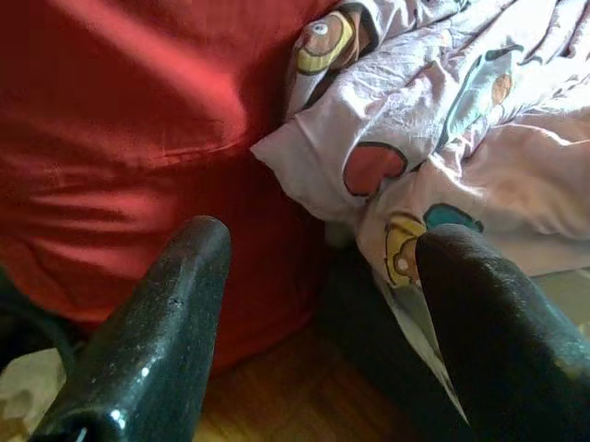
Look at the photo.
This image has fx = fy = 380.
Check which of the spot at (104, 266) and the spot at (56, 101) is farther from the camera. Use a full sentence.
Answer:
Between the spot at (104, 266) and the spot at (56, 101), the greater distance from the camera belongs to the spot at (104, 266).
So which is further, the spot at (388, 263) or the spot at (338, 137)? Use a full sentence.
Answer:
From the camera's viewpoint, the farther of the spot at (388, 263) and the spot at (338, 137) is the spot at (388, 263).
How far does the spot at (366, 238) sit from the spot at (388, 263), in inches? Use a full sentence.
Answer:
A string stretched from the spot at (388, 263) to the spot at (366, 238) would measure 1.5in.
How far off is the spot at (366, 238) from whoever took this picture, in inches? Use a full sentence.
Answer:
The estimated depth of the spot at (366, 238) from the camera is 16.3in.
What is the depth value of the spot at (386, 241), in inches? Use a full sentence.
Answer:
The spot at (386, 241) has a depth from the camera of 15.4in.
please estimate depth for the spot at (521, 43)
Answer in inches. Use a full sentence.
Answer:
The spot at (521, 43) sits 15.4in from the camera.
